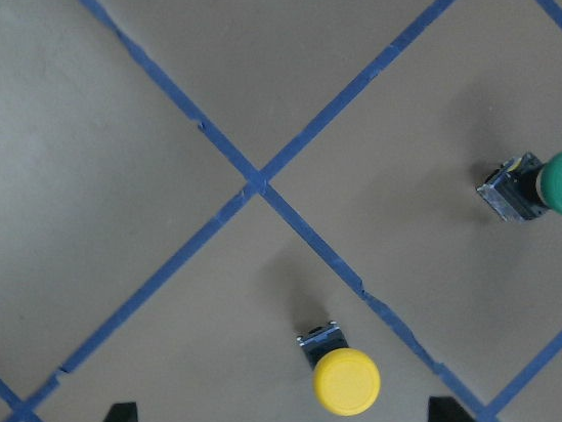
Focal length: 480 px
Suppose the image were accidentally flipped horizontally. Would the cap near column 555, row 175 then show up to the right or left of the yellow button near column 346, row 375?

left

A tight bounding box around the yellow button near column 346, row 375 must grow to also include the cap near column 555, row 175. Which side edge has to be pushed outward, the right or left one?

right

After turning the picture upside down, would the cap near column 555, row 175 end up nearer the top edge than the yellow button near column 346, row 375?

no

